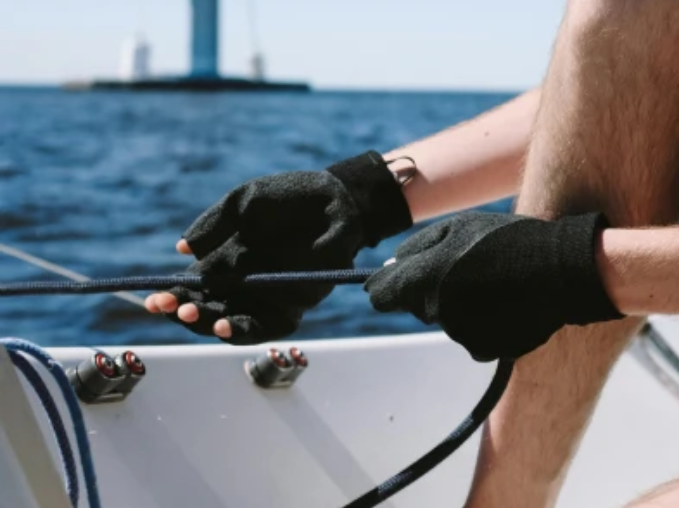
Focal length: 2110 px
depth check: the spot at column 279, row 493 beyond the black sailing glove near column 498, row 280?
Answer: Yes
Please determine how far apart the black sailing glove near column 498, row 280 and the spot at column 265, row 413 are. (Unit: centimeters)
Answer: 81.2 cm
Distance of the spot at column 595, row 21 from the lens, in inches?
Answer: 71.9 in
